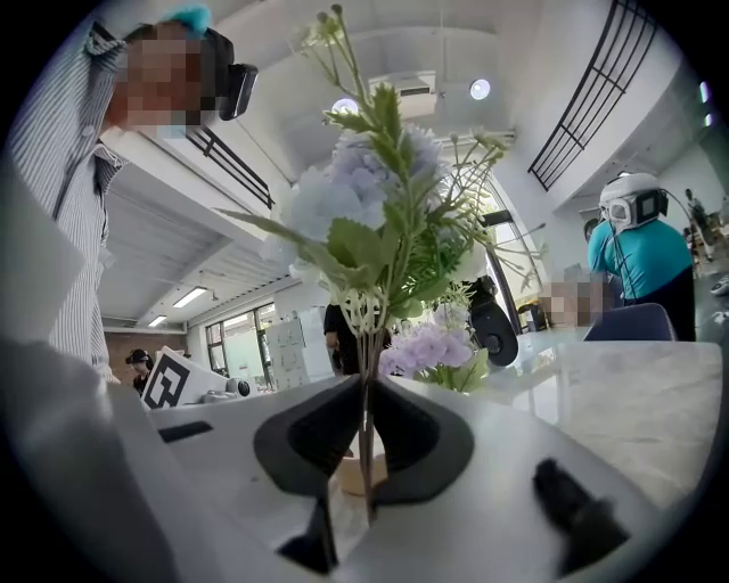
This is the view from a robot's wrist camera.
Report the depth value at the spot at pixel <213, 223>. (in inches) Roughly 52.5 inches.
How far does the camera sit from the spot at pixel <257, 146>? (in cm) Roughly 252.0 centimetres.
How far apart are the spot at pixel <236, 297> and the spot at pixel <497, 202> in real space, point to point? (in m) Roughly 7.126 metres.
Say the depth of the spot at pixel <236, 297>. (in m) Roughly 3.927 metres.
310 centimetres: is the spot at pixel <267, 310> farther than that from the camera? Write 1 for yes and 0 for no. 1
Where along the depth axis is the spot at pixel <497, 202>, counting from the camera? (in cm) Roughly 338.9 centimetres.
